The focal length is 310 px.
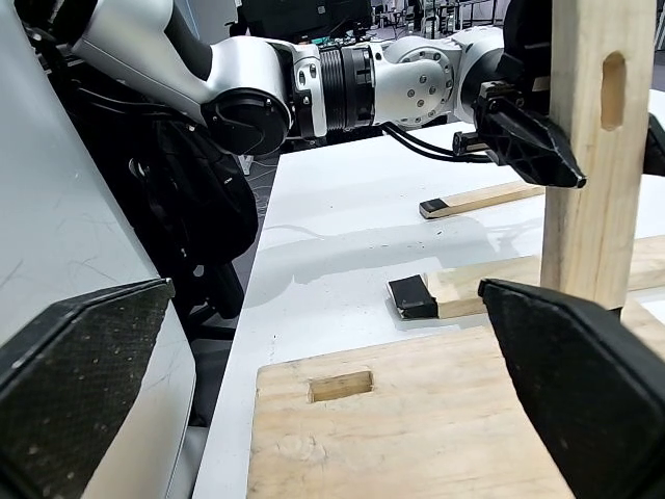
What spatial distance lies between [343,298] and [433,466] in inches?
6.11

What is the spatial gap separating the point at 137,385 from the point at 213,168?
2.512 ft

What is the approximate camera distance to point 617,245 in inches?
6.64

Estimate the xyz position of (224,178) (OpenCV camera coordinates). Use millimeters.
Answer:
(-255, -226, 781)

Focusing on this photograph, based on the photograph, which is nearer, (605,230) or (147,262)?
(605,230)

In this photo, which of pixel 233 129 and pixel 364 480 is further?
pixel 233 129

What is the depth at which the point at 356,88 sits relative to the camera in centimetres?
25.6

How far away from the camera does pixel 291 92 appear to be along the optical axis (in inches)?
10.32

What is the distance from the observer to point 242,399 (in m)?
0.221

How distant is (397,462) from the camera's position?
14.9 cm

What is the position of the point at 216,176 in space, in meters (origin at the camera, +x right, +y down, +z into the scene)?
(-0.270, -0.227, 0.767)

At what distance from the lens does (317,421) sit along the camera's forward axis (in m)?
0.173

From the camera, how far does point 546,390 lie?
0.221 feet

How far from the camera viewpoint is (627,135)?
14.6cm

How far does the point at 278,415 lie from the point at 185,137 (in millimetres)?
721

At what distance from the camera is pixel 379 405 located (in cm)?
17.4

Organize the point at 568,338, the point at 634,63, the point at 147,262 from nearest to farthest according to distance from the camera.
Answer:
the point at 568,338, the point at 634,63, the point at 147,262

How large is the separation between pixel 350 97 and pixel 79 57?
19.5cm

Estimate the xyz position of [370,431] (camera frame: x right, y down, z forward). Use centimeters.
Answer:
(2.2, 8.4, 16.3)

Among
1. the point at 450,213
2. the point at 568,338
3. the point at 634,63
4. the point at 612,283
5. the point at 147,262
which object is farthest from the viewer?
the point at 450,213

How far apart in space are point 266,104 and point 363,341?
19.7cm

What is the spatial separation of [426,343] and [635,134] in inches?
5.87
